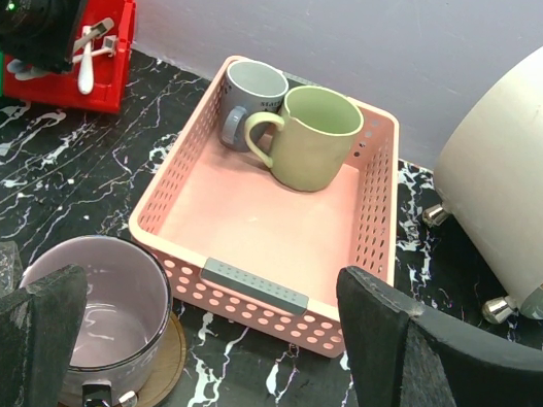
1. Check: the spot at pixel (x=44, y=392) nearer than 8 cm to camera?
no
2. Which one is deeper in the image, the spot at pixel (x=45, y=38) or the spot at pixel (x=422, y=347)? Answer in a sentence.
The spot at pixel (x=45, y=38) is the more distant one.
3. Estimate the distance from the camera to the spot at pixel (x=67, y=227). Answer in a sentence.
The camera is 40.0 cm from the spot at pixel (x=67, y=227).
4. Roughly how far is the spot at pixel (x=349, y=22) from the spot at pixel (x=99, y=14) in the actual scene? Answer in a sentence.
It comes to 31.4 cm.
5. Quick one: depth of the spot at pixel (x=349, y=22)? Tell me briefly.
Estimated at 54.8 cm.
6. Please report the distance between the lens and the spot at pixel (x=99, y=14). Tell me briefly.
About 56.2 cm.
7. Along the viewing direction, how far away is the spot at pixel (x=282, y=166)? Answer in a sentence.
The spot at pixel (x=282, y=166) sits about 50.0 cm away.
